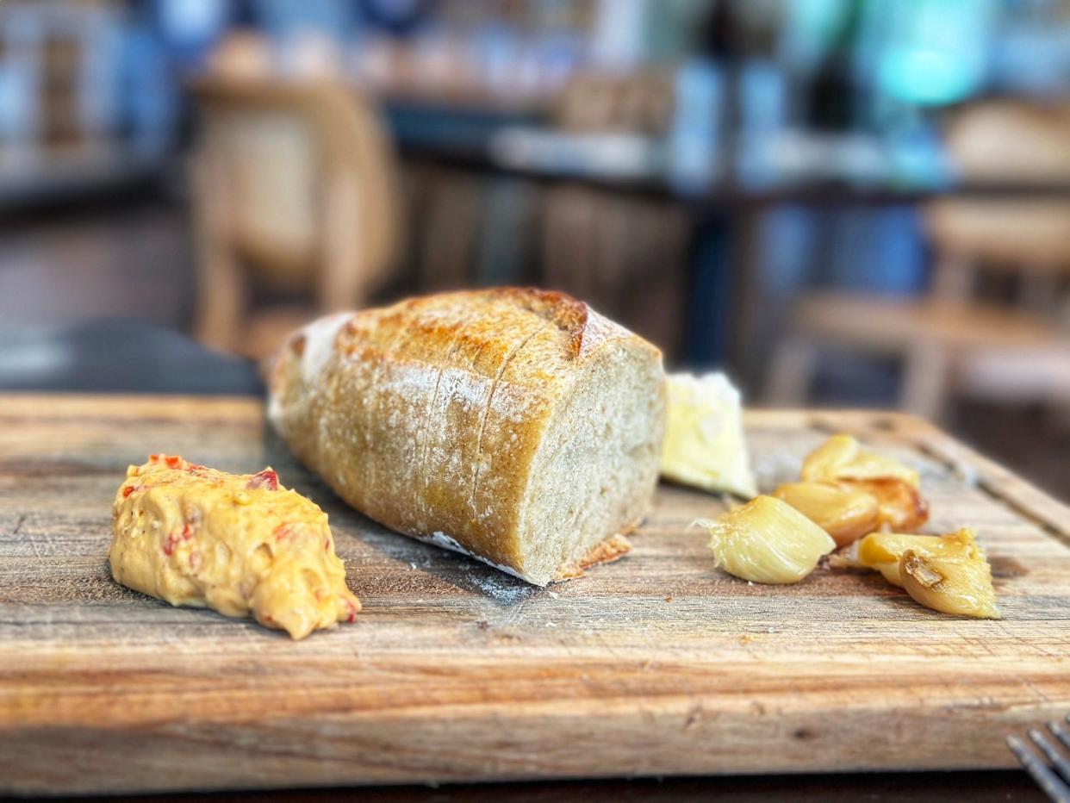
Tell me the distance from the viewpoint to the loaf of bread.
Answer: 373 mm.
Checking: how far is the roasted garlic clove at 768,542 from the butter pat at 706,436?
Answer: 59 mm.
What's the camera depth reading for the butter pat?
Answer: 432 mm.
